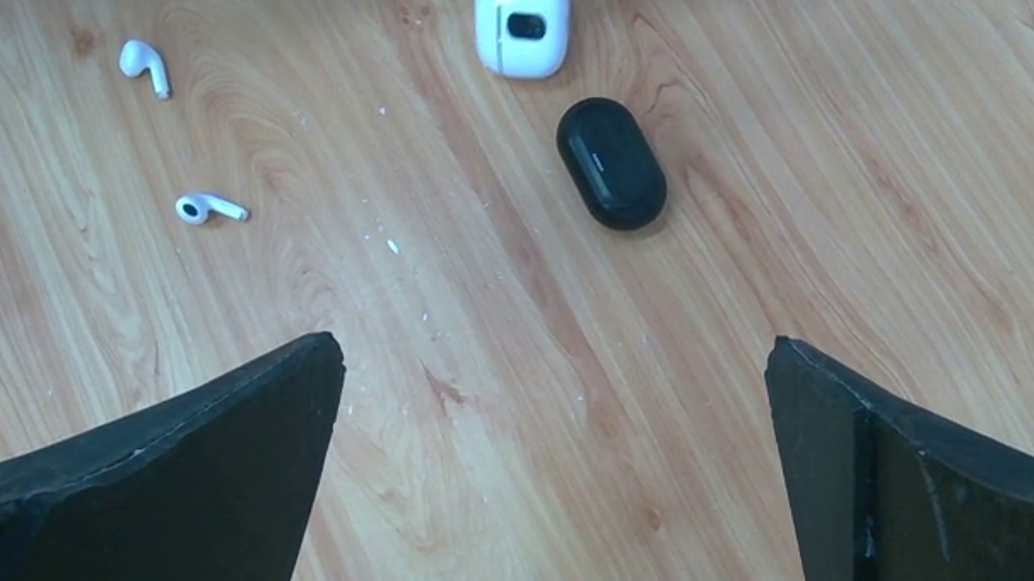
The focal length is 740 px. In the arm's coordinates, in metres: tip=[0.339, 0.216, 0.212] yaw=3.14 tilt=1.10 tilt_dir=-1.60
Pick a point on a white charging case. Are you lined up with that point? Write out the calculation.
White charging case: at (522, 14)
Where the gripper would land if it went straight down: (551, 401)
Offset right in the picture ≈ -0.013 m
Offset up in the picture ≈ 0.173 m
Picture right, in the arm's axes = (cos(yaw), sin(yaw)) = (cos(3.14), sin(3.14)) = (-1.000, 0.002)
Picture up, in the arm's axes = (-sin(yaw), cos(yaw)) = (-0.002, -1.000)
Move = offset right · picture right + offset up · picture up = -0.013 · (-1.000, 0.002) + 0.173 · (-0.002, -1.000) = (0.013, -0.173) m
New position = tip + move = (0.339, 0.216) + (0.013, -0.173) = (0.352, 0.043) m
Distance to move = √(0.013² + (-0.173)²) = 0.173 m
Lined up (within 0.02 m)? 0.173 ≥ 0.02, so no
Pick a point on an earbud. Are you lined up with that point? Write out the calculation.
Earbud: at (139, 53)
Where the gripper would land if it went straight down: (551, 401)
Offset right in the picture ≈ -0.207 m
Offset up in the picture ≈ 0.172 m
Picture right, in the arm's axes = (cos(yaw), sin(yaw)) = (cos(3.14), sin(3.14)) = (-1.000, 0.002)
Picture up, in the arm's axes = (-sin(yaw), cos(yaw)) = (-0.002, -1.000)
Move = offset right · picture right + offset up · picture up = -0.207 · (-1.000, 0.002) + 0.172 · (-0.002, -1.000) = (0.207, -0.172) m
New position = tip + move = (0.339, 0.216) + (0.207, -0.172) = (0.546, 0.044) m
Distance to move = √(0.207² + (-0.172)²) = 0.269 m
Lined up (within 0.02 m)? 0.269 ≥ 0.02, so no
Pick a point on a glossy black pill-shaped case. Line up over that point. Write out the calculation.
Glossy black pill-shaped case: at (607, 152)
Where the gripper would land if it went straight down: (551, 401)
Offset right in the picture ≈ 0.026 m
Offset up in the picture ≈ 0.111 m
Picture right, in the arm's axes = (cos(yaw), sin(yaw)) = (cos(3.14), sin(3.14)) = (-1.000, 0.002)
Picture up, in the arm's axes = (-sin(yaw), cos(yaw)) = (-0.002, -1.000)
Move = offset right · picture right + offset up · picture up = 0.026 · (-1.000, 0.002) + 0.111 · (-0.002, -1.000) = (-0.026, -0.111) m
New position = tip + move = (0.339, 0.216) + (-0.026, -0.111) = (0.313, 0.105) m
Distance to move = √((-0.026)² + (-0.111)²) = 0.114 m
Already lined up (within 0.02 m)? 0.114 ≥ 0.02, so no
